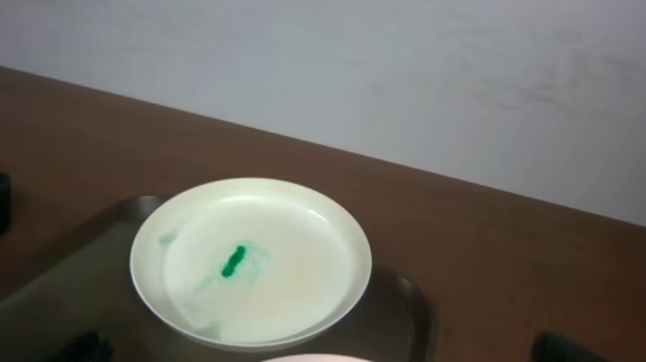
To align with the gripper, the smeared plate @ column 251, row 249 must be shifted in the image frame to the right.
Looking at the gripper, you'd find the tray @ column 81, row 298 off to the left in this shot.
